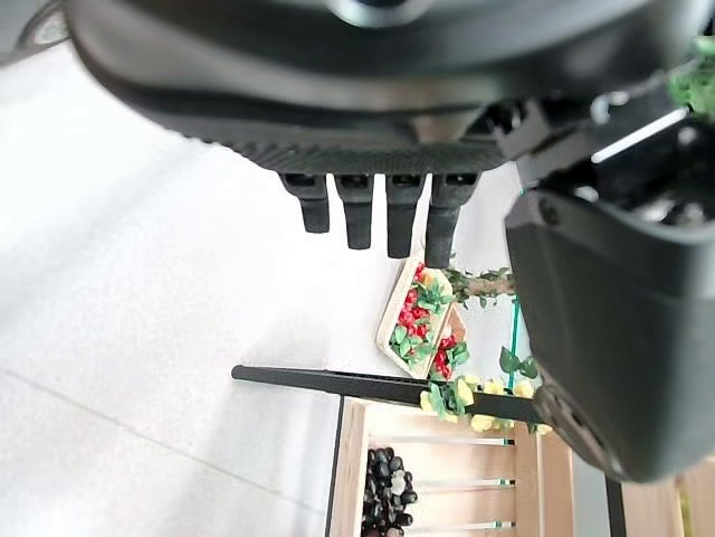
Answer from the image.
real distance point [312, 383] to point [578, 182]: 617 mm.
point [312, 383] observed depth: 623 mm.
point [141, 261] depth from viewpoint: 585 mm.
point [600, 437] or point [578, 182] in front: Point [578, 182].
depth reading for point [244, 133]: 61 mm.
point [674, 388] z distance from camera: 66 mm.
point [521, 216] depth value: 72 mm.
